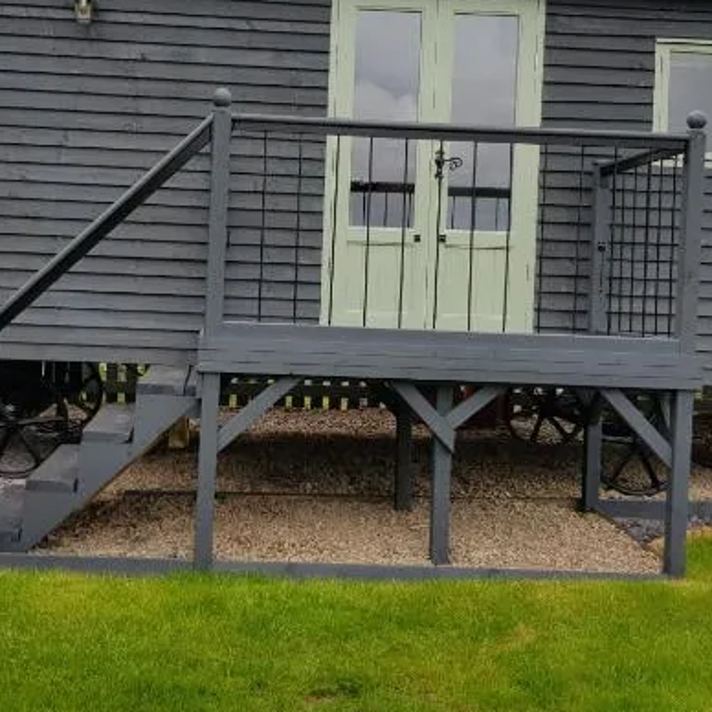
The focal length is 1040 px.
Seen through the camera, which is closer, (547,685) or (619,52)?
(547,685)

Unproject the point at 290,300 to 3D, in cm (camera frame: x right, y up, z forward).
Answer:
(-44, 38, 708)

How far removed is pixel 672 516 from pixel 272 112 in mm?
3643

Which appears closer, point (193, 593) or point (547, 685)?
point (547, 685)

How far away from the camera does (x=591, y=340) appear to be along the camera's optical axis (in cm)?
544

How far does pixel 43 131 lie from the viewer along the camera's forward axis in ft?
22.4

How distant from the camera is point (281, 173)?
701 centimetres

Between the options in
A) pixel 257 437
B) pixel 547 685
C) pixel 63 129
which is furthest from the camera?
pixel 257 437

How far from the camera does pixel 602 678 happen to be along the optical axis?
4063mm

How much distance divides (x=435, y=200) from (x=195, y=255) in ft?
5.40

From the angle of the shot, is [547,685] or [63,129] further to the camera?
[63,129]

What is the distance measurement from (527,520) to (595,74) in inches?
121

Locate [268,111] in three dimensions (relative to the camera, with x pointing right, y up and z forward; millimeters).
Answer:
(-593, 1667, 7031)

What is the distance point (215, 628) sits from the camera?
4.36m

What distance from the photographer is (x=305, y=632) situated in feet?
14.3

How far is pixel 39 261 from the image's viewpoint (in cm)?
686

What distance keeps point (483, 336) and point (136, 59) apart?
3.22m

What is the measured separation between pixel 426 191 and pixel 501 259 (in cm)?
69

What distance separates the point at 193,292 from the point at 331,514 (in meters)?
1.77

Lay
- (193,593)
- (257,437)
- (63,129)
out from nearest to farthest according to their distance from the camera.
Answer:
1. (193,593)
2. (63,129)
3. (257,437)

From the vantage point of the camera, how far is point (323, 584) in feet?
16.3

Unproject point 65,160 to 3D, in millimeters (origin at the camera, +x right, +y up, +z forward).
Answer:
(-1948, 1309, 6861)

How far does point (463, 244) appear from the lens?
6960mm
